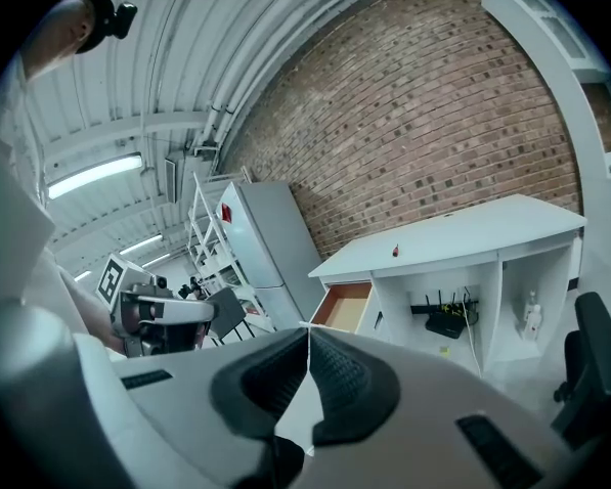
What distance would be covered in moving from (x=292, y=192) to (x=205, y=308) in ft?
4.902

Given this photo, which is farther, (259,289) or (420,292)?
(259,289)

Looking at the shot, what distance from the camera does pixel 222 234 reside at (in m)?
1.433

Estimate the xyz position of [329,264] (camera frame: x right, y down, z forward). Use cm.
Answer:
(14.0, 11.9, 90.0)

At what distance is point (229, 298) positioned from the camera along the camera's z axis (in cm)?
140.6

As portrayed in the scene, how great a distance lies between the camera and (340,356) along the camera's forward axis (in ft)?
0.241

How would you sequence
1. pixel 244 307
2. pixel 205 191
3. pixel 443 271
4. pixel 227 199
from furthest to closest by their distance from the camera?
1. pixel 244 307
2. pixel 205 191
3. pixel 227 199
4. pixel 443 271

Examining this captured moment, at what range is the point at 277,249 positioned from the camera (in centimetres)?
118.2

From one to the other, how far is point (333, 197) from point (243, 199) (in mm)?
719

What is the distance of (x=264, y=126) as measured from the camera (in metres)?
1.425

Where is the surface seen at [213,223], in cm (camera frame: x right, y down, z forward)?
(-90.5, -21.1, 138.5)

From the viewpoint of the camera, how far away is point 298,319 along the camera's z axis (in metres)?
1.153

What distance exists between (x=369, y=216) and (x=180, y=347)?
122.6 cm

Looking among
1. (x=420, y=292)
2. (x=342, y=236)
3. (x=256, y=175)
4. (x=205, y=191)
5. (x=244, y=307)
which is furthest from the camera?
(x=244, y=307)

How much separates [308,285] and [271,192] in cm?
86.7

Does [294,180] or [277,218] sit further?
[294,180]

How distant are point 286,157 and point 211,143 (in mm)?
1306

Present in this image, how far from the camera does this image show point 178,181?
2145 mm

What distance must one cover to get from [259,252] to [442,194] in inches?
51.28

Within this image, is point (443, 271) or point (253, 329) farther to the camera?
point (253, 329)

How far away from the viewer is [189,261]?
15.467ft

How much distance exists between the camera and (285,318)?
127.3 centimetres

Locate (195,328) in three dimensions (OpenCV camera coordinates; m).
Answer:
(-0.161, 0.122, 0.180)
